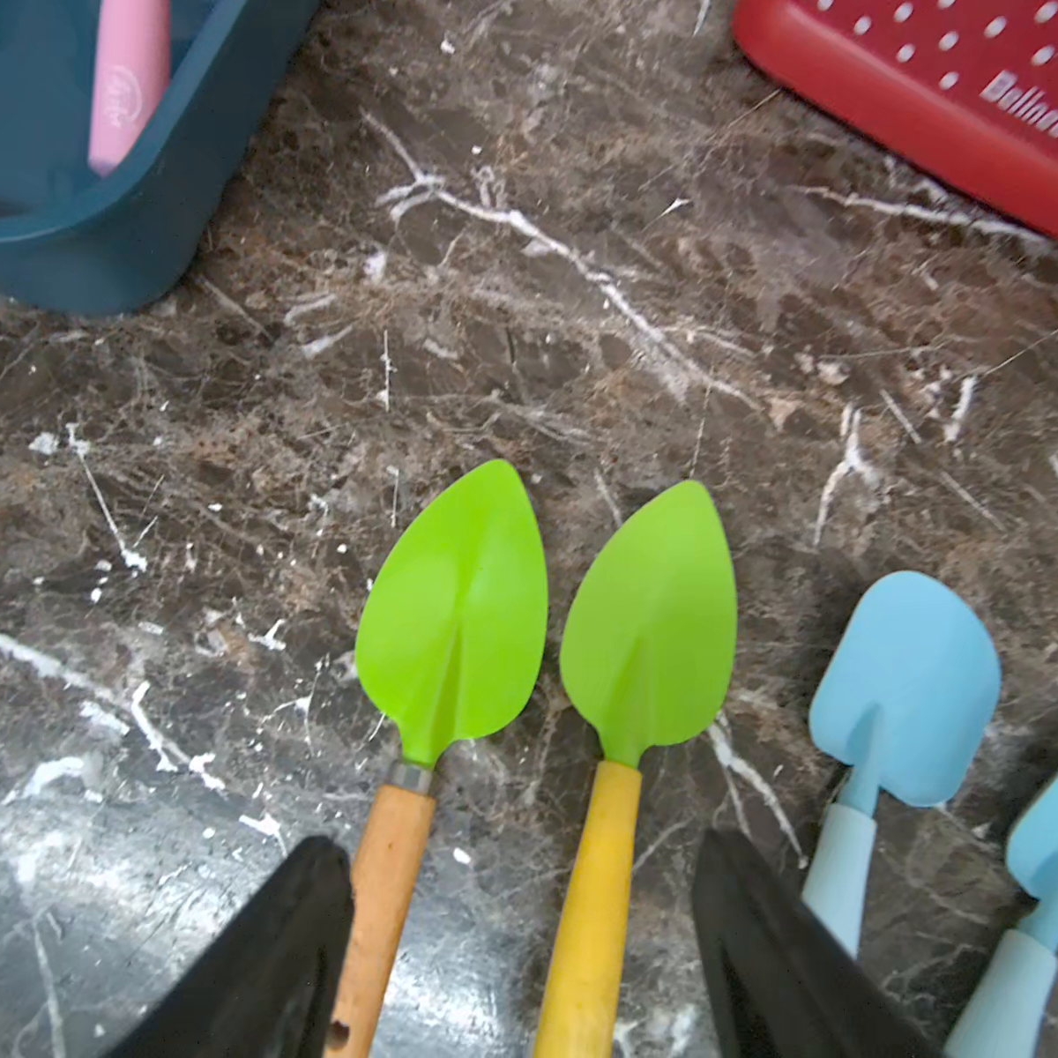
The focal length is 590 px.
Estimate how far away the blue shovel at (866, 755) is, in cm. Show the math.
Real span ≈ 6.3 cm
Edge pixels: (810, 728), (951, 795)
Apparent span = √((951 − 810)² + (795 − 728)²) = 156 px
Depth = focal length × real span / apparent span = 590 × 6.3 / 156 = 23.8 cm
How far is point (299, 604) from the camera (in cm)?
23.4
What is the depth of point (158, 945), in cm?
20.4
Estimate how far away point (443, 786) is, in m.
0.229
